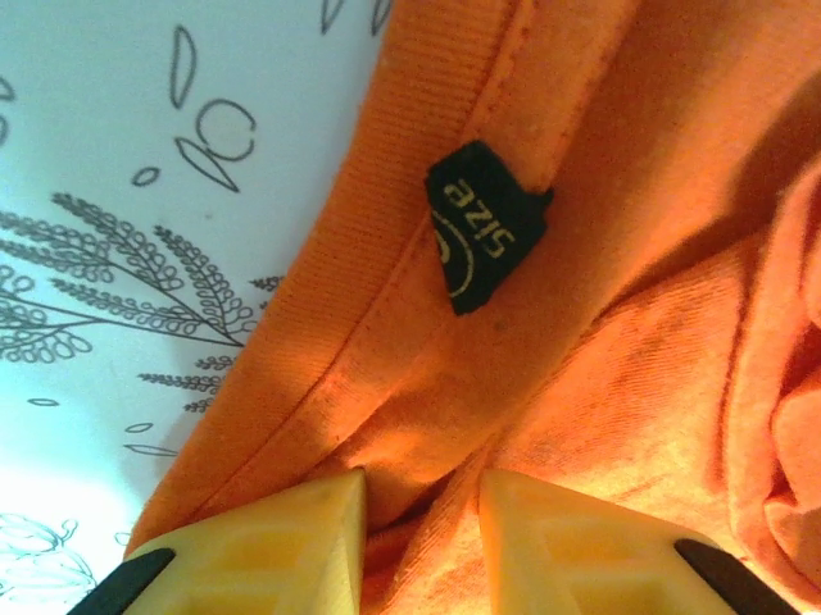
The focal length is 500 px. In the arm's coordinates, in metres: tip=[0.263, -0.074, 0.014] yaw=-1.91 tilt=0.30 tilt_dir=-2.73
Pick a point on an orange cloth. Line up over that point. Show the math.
Orange cloth: pixel (636, 370)
Going straight down, the gripper lands at: (424, 490)
Offset right in the image ≈ 0.034 m
Offset up in the image ≈ 0.028 m
Image right, in the arm's axes = (cos(yaw), sin(yaw)) = (cos(-1.91), sin(-1.91)) = (-0.333, -0.943)
Image up, in the arm's axes = (-sin(yaw), cos(yaw)) = (0.943, -0.333)
Move = offset right * image right + offset up * image up = 0.034 * (-0.333, -0.943) + 0.028 * (0.943, -0.333) = (0.015, -0.041) m
New position = tip + move = (0.263, -0.074) + (0.015, -0.041) = (0.278, -0.115) m
Distance to move = sqrt(0.015^2 + (-0.041)^2) = 0.044 m
Lined up to begin with (within 0.02 m)? 0.044 >= 0.02, so no
